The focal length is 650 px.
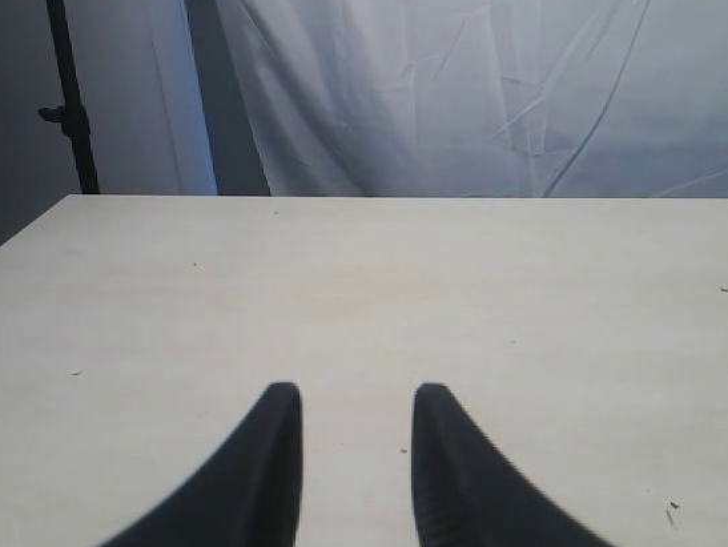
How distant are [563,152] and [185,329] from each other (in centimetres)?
46.8

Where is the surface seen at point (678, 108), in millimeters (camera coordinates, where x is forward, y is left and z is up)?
(682, -324, 170)

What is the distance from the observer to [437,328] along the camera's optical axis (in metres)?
0.446

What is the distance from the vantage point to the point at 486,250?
53.5 centimetres

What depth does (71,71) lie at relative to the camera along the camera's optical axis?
0.675 metres

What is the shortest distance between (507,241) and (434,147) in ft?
0.765

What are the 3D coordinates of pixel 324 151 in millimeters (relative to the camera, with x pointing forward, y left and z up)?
(803, 49, 151)

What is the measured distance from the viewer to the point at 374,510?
1.052 ft

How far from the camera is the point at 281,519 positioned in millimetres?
96

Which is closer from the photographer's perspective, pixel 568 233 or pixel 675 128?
pixel 568 233

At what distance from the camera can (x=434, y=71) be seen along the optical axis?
0.704 m

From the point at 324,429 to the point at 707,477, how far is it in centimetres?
19.5

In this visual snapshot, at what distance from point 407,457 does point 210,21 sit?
0.645 m

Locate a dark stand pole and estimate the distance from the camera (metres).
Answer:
[68,84], 0.679 metres

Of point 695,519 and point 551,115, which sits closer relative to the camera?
point 695,519

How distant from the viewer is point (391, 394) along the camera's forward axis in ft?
1.281

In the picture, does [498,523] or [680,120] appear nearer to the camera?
[498,523]

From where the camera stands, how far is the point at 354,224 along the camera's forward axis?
586 millimetres
